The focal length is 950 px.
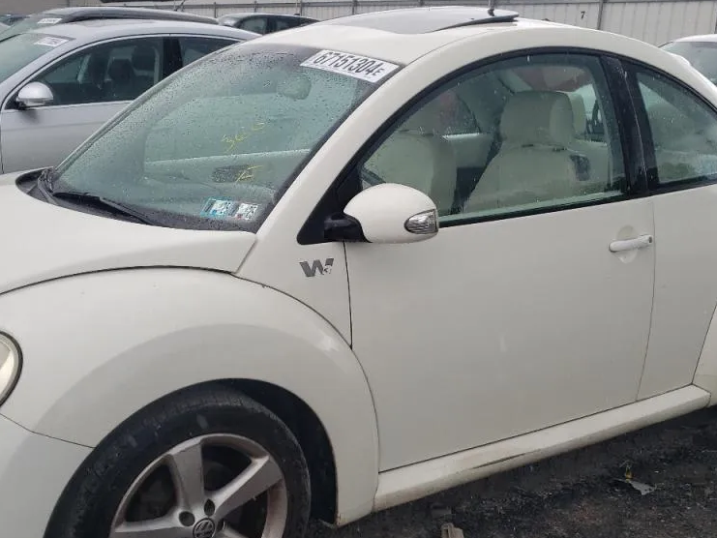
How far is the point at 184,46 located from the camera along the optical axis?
7204 mm

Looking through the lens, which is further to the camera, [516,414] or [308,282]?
[516,414]

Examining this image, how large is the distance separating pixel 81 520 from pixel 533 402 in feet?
5.41

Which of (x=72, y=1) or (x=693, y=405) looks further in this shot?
(x=72, y=1)

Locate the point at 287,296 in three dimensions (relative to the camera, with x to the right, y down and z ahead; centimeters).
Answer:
(-20, 8, 271)

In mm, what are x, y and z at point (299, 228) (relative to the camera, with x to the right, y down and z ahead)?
(-173, -115, 2757)

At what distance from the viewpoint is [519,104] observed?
3391 mm

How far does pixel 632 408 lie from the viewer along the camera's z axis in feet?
12.0

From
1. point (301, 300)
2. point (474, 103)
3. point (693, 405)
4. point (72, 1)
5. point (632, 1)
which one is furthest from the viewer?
point (72, 1)

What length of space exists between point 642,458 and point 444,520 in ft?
3.57

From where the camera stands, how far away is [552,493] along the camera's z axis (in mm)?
3776

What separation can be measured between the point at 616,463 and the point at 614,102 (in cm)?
154

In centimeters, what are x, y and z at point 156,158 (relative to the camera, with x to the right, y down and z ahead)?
(-71, -38, 330)

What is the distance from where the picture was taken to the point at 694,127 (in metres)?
3.85

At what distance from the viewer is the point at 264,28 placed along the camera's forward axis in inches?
758

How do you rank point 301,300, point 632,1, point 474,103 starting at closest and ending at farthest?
1. point 301,300
2. point 474,103
3. point 632,1

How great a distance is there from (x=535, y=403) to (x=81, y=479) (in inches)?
65.0

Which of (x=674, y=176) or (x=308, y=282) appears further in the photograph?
(x=674, y=176)

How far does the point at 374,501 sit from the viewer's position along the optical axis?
2925 millimetres

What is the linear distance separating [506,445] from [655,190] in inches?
44.2

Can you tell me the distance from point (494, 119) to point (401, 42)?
1.35ft

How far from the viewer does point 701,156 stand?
3.83m

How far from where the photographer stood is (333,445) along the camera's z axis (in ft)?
9.20
